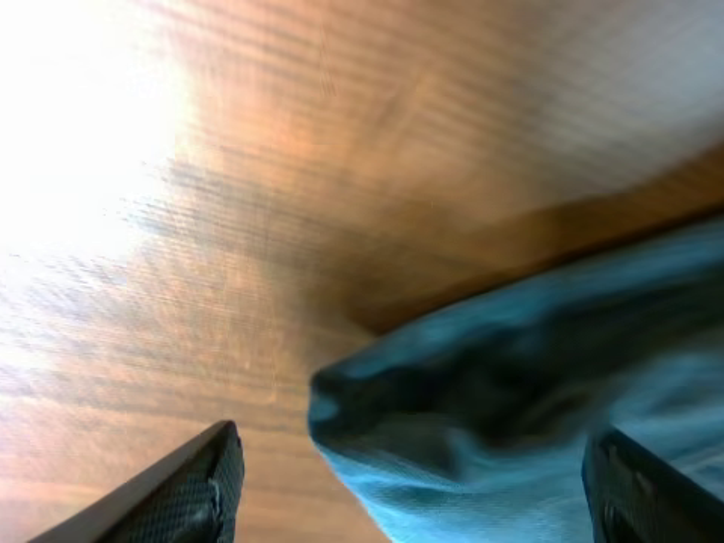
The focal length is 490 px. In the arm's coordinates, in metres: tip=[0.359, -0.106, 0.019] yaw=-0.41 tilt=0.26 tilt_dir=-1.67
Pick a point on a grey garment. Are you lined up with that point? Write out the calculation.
Grey garment: at (712, 337)
Going straight down, the gripper lands at: (404, 341)
Offset right in the image ≈ 0.077 m
Offset up in the image ≈ -0.002 m
Image right, in the arm's axes = (cos(yaw), sin(yaw)) = (cos(-0.41), sin(-0.41)) = (0.917, -0.399)
Image up, in the arm's axes = (-sin(yaw), cos(yaw)) = (0.399, 0.917)
Move = offset right × image right + offset up × image up = 0.077 × (0.917, -0.399) + (-0.002) × (0.399, 0.917) = (0.070, -0.033) m
Target = tip + move = (0.359, -0.106) + (0.070, -0.033) = (0.429, -0.139) m
Length of the move = √(0.070² + (-0.033)²) = 0.077 m
Lined up (within 0.02 m)? 0.077 ≥ 0.02, so no
